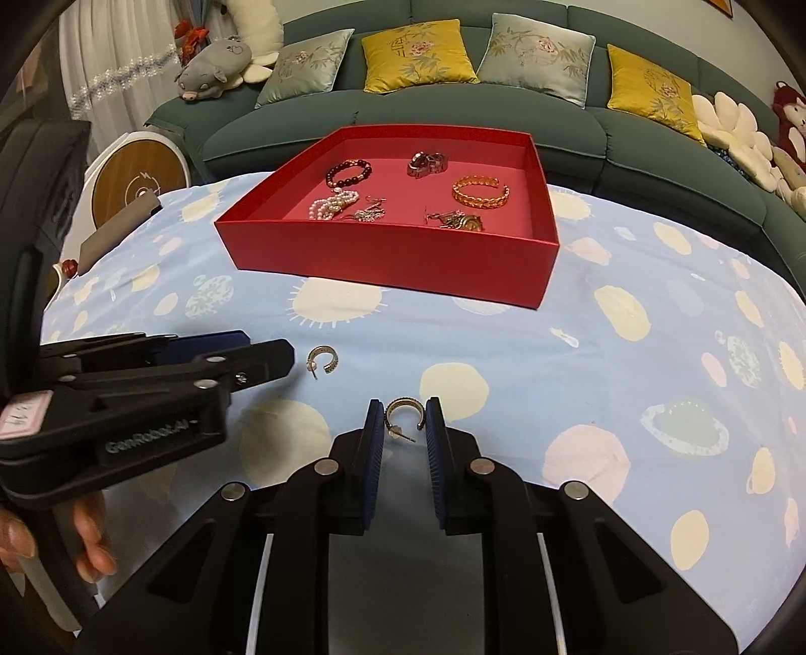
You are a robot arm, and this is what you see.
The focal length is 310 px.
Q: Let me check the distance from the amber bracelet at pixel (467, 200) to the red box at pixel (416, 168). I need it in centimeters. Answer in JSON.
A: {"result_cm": 8.7}
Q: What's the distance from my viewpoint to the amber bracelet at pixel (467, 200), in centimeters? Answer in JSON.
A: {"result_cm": 26.6}
